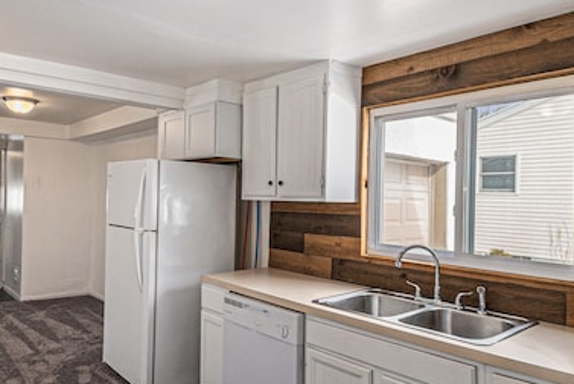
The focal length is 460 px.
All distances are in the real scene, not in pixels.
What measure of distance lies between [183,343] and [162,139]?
1685 millimetres

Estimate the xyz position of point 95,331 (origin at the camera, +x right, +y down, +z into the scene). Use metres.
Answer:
(-1.98, 1.43, 4.43)

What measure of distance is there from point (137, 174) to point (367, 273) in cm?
172

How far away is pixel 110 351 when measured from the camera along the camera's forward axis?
3.49 m

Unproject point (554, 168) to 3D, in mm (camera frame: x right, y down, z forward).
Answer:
(1247, -108, 2334)

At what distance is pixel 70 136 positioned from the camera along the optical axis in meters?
5.82

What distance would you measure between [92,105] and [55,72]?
5.58 ft

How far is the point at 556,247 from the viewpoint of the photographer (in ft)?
7.57

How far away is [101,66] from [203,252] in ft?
4.91

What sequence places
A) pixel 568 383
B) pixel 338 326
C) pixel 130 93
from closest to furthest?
pixel 568 383 < pixel 338 326 < pixel 130 93

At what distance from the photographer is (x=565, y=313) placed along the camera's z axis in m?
2.18

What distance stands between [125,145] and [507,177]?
446 centimetres

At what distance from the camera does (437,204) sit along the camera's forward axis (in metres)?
2.82

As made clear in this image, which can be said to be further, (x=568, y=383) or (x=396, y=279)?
(x=396, y=279)

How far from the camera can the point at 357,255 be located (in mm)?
2999

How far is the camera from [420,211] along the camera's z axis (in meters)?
2.91

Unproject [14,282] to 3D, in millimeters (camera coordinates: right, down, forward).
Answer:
(-3731, 1238, 5776)

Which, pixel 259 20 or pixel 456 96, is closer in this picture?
pixel 259 20

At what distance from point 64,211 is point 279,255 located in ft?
12.5

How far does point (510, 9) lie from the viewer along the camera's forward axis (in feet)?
7.18

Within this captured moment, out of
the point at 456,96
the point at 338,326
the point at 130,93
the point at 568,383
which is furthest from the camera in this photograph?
the point at 130,93

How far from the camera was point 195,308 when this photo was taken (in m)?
3.33

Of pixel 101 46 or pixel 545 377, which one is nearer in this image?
pixel 545 377
